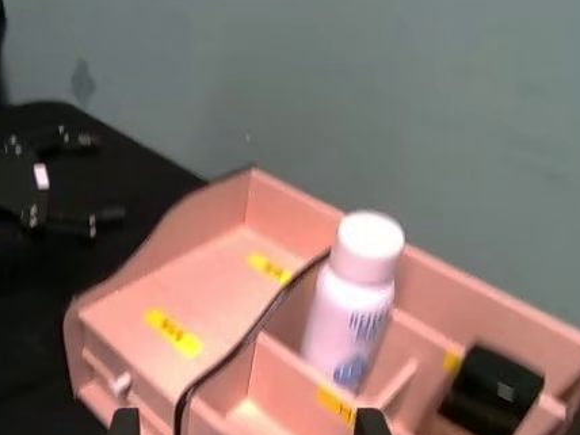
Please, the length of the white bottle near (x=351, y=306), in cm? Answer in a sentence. The longest side of the white bottle near (x=351, y=306) is approximately 10.2 cm.
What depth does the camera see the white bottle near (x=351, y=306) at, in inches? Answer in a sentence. The camera is separated from the white bottle near (x=351, y=306) by 11.1 in.
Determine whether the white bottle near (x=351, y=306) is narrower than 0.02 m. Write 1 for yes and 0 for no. 0
